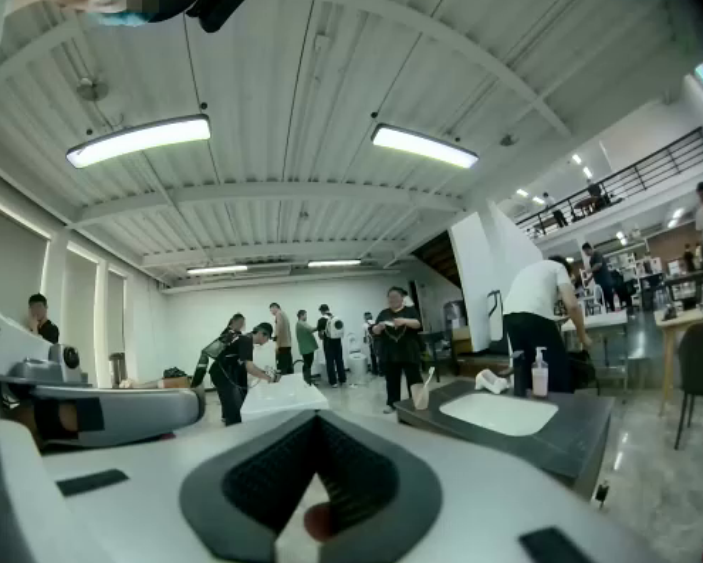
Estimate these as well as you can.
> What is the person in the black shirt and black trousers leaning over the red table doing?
The table is white, not red; they are reaching over it.
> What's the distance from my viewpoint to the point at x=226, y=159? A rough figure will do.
About 5 ft
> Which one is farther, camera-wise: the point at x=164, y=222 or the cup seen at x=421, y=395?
The point at x=164, y=222
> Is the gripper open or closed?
The gripper looks partly open, with a gap between its two dark jaws.
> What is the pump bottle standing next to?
The pump bottle is next to a dark bottle, by the white sink basin.
